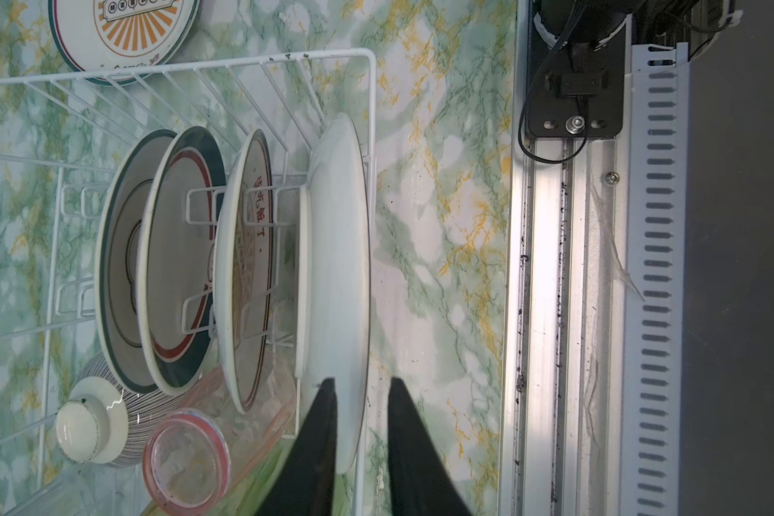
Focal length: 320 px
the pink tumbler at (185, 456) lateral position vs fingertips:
left by 0.11 metres
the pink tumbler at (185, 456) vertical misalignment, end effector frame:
down by 0.14 metres
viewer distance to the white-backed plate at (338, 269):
0.14 metres
